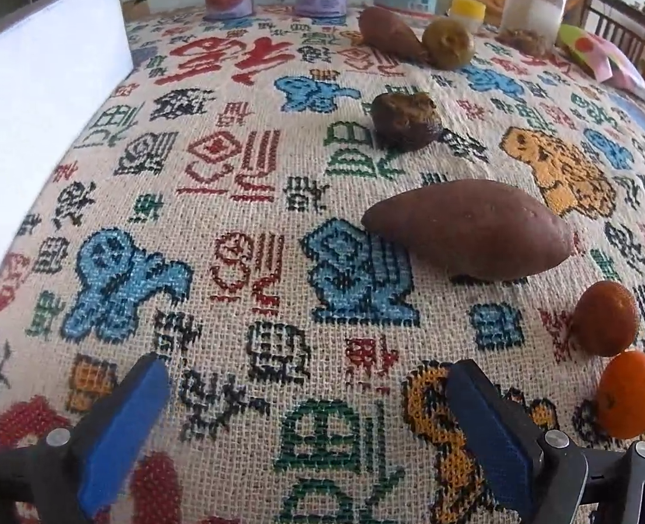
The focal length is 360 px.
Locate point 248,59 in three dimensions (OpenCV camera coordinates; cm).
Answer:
(-6.3, -17.7, 27.3)

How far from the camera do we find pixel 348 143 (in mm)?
196

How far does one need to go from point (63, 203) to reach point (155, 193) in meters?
0.060

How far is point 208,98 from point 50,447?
0.233m

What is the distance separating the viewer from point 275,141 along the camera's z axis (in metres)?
0.194

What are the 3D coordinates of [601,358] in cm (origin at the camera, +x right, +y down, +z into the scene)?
(12.4, 4.2, 12.0)

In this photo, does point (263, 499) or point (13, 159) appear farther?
point (13, 159)

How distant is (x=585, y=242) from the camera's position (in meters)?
0.160

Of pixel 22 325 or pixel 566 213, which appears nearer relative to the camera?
pixel 22 325

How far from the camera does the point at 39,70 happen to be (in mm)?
143

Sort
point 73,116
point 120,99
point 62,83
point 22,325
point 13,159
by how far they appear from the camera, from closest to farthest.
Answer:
1. point 22,325
2. point 13,159
3. point 62,83
4. point 73,116
5. point 120,99

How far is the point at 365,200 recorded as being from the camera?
166 mm

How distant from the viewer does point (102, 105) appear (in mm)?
228

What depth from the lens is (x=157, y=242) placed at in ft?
0.481

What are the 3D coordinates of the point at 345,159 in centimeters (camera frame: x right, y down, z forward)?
(1.3, -5.5, 18.7)

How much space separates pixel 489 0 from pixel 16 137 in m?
2.278

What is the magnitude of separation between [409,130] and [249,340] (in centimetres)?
13.6

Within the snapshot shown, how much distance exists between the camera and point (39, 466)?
0.049 metres

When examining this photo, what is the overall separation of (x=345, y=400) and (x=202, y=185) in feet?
0.401

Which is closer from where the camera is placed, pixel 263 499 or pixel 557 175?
pixel 263 499

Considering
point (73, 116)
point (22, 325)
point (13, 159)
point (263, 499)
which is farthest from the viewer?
point (73, 116)

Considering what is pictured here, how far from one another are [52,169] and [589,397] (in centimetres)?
31.0

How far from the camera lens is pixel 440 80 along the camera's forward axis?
0.862 feet
